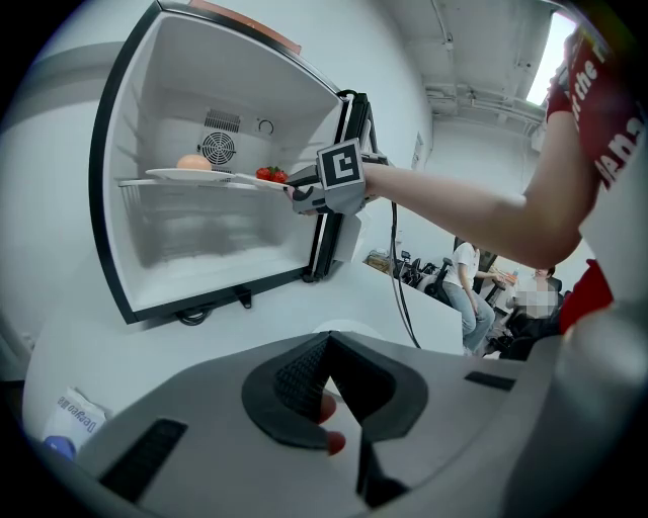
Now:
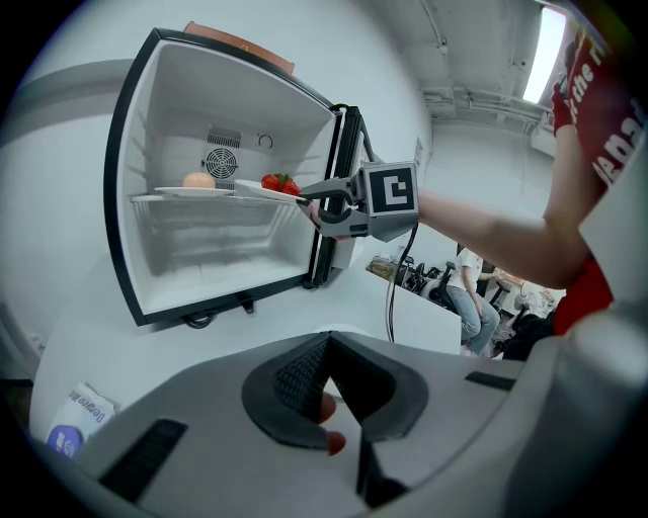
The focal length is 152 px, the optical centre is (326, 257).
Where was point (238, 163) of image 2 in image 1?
[236, 148]
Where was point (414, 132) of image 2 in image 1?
[415, 127]
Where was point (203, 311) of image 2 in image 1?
[197, 306]
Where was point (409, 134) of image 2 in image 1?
[410, 128]
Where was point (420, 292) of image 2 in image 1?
[416, 287]
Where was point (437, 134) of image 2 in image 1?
[438, 130]
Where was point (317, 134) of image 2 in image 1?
[322, 120]
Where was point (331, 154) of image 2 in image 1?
[336, 141]
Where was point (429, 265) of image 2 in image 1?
[425, 261]
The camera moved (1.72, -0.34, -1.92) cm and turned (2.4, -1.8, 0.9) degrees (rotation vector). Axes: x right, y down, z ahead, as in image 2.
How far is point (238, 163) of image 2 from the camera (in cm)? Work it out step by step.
Match in image 1: (236, 148)
Lens distortion: too large to triangulate
Estimated depth ≈ 35.9 cm
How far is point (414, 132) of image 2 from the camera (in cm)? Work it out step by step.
Match in image 1: (415, 127)
Lens distortion: too large to triangulate
Estimated depth ≈ 156.5 cm
